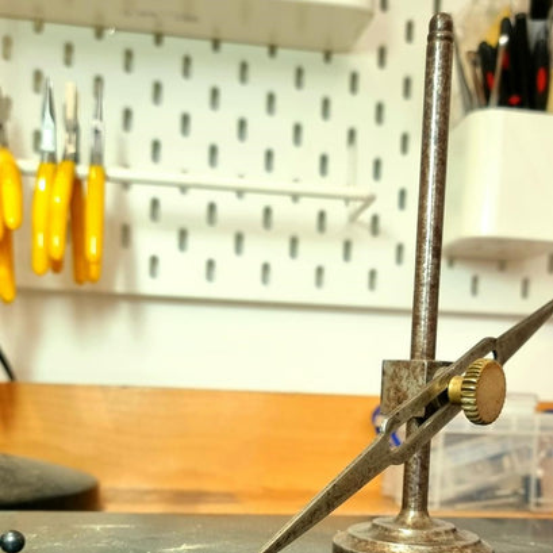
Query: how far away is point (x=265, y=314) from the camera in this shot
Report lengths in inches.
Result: 37 inches
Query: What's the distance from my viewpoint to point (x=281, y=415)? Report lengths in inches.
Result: 36 inches
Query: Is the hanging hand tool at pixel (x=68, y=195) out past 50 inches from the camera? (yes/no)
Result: no
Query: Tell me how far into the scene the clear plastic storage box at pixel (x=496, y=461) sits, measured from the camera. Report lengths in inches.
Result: 34 inches
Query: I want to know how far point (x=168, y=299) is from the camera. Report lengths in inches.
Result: 36 inches
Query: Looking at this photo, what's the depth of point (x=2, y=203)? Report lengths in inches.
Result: 32 inches
